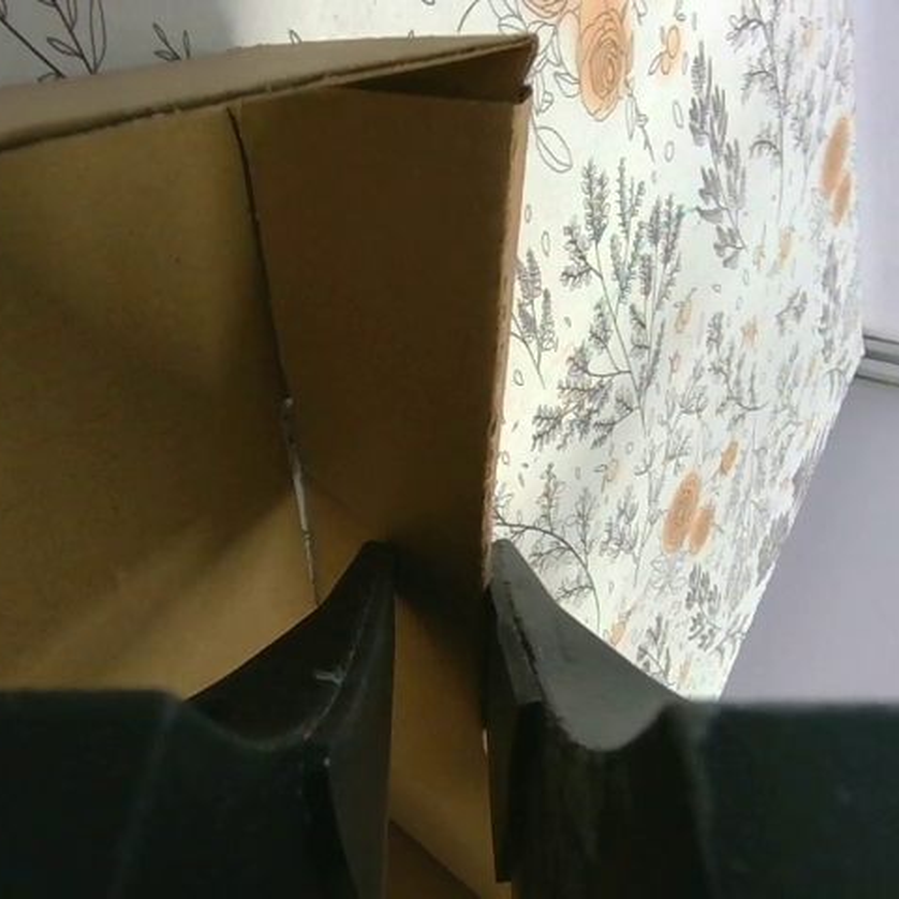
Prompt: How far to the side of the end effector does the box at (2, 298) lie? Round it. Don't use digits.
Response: Six centimetres to the left.

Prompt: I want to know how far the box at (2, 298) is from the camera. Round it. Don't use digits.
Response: Eleven centimetres.

